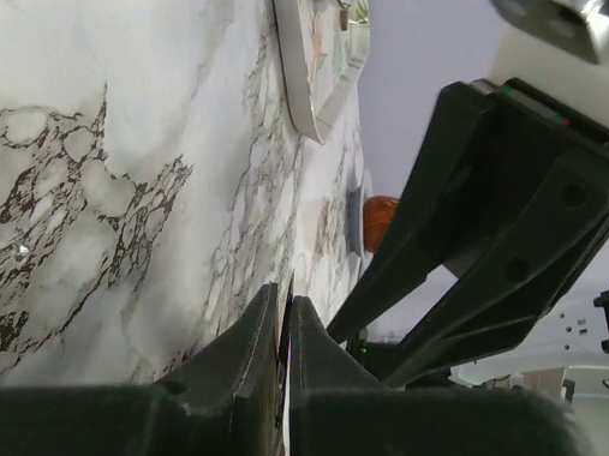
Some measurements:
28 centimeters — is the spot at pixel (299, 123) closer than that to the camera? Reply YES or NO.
NO.

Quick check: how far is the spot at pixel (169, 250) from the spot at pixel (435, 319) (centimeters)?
The 3D distance between the spot at pixel (169, 250) and the spot at pixel (435, 319) comes to 10.6 centimeters.

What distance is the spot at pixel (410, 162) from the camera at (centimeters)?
In camera coordinates, the spot at pixel (410, 162) has a depth of 79.8 centimeters.

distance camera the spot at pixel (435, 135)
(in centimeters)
Seen from the camera, the spot at pixel (435, 135) lies at a depth of 18.2 centimeters.

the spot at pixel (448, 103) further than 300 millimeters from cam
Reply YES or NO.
NO.

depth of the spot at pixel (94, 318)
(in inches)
The estimated depth of the spot at pixel (94, 318) from the camera is 5.4 inches.

